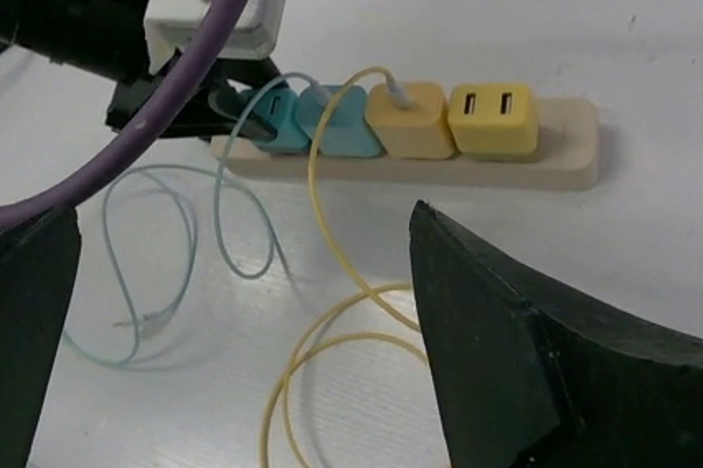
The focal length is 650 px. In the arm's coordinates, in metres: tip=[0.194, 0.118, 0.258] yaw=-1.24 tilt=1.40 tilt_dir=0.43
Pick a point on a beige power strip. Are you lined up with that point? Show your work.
Beige power strip: at (565, 165)
Spot straight below the gripper: (479, 379)
Error right in the picture ≈ 0.066 m
Error up in the picture ≈ 0.101 m
Picture right, in the arm's axes = (cos(yaw), sin(yaw)) = (cos(-1.24), sin(-1.24)) = (0.325, -0.946)
Picture up, in the arm's axes = (-sin(yaw), cos(yaw)) = (0.946, 0.325)
Move = error right * picture right + error up * picture up = 0.066 * (0.325, -0.946) + 0.101 * (0.946, 0.325) = (0.117, -0.030) m
Goal = tip + move = (0.194, 0.118) + (0.117, -0.030) = (0.311, 0.088) m
Length of the move = sqrt(0.117^2 + (-0.030)^2) = 0.121 m
Lined up (within 0.02 m)? 0.121 >= 0.02, so no
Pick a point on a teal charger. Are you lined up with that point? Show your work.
Teal charger: at (347, 137)
Spot straight below the gripper: (479, 379)
Error right in the picture ≈ -0.044 m
Error up in the picture ≈ 0.130 m
Picture right, in the arm's axes = (cos(yaw), sin(yaw)) = (cos(-1.24), sin(-1.24)) = (0.325, -0.946)
Picture up, in the arm's axes = (-sin(yaw), cos(yaw)) = (0.946, 0.325)
Move = error right * picture right + error up * picture up = -0.044 * (0.325, -0.946) + 0.130 * (0.946, 0.325) = (0.109, 0.084) m
Goal = tip + move = (0.194, 0.118) + (0.109, 0.084) = (0.303, 0.202) m
Length of the move = sqrt(0.109^2 + 0.084^2) = 0.138 m
Lined up (within 0.02 m)? 0.138 >= 0.02, so no
